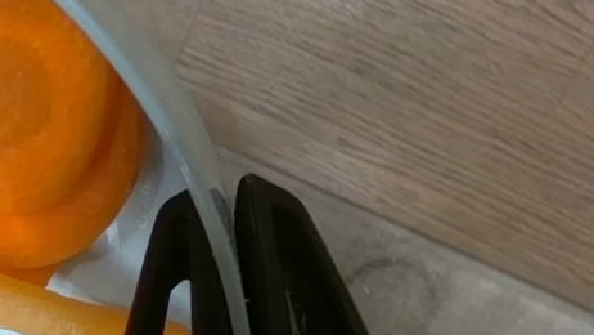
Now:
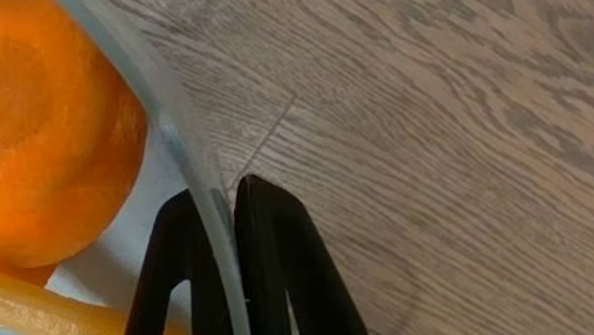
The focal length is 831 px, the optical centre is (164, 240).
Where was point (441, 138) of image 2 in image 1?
out of view
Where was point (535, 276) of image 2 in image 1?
[483, 112]
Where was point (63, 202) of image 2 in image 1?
moved
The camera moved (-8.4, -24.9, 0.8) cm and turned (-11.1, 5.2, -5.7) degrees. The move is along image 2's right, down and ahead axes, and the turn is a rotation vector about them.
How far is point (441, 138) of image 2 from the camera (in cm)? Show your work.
In image 1: out of view, so can't triangulate
Depth ≈ 62.8 cm
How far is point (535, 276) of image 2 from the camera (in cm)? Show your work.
In image 1: (483, 112)
Lens distortion: small
With the camera's turn undone = (483, 112) rotated by (11.1, -5.2, 5.7) degrees = (431, -23)
Disparity in y = -23 − 276 = -299 px
Pixels from centre = -23 − 240 = -263 px
Depth = (focal length × move down − pixels from centre × move ahead) / disparity = (831 × (-24.9) − (-263) × 0.8) / (-299) = (-20691.9 − (-210.4)) / (-299) = -20481.5 / (-299) = 68.5 cm
